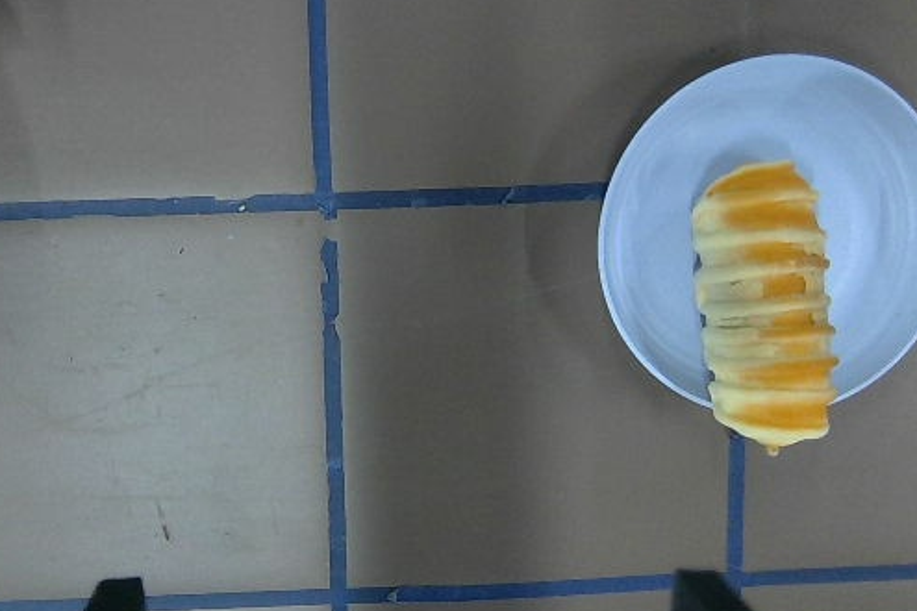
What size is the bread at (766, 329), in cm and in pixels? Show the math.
Actual span ≈ 15.1 cm
Opposite edges: (750, 166), (779, 447)
Span in pixels = √((779 - 750)² + (447 - 166)²) = 282 px
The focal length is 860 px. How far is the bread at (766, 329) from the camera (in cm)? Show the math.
Distance = focal length × actual span / span in pixels = 860 × 15.1 / 282 = 46.0 cm
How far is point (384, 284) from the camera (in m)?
0.50
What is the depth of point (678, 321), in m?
0.50
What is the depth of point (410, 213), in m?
0.49
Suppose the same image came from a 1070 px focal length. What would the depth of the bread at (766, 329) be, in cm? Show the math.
Distance = focal length × actual span / span in pixels = 1070 × 15.1 / 282 = 57.3 cm
